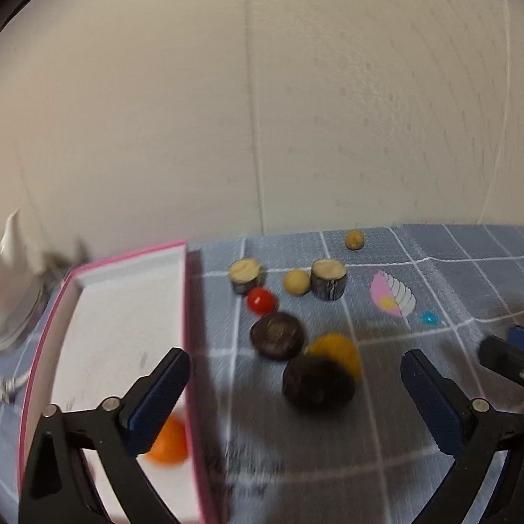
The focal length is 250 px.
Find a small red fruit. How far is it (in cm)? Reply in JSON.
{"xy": [261, 300], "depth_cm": 22.6}
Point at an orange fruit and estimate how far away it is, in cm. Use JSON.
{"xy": [169, 442], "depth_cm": 11.5}
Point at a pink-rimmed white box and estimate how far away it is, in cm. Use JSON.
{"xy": [124, 302], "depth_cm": 24.9}
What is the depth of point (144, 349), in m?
0.202
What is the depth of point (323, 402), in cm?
15.0
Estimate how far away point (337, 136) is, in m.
0.275
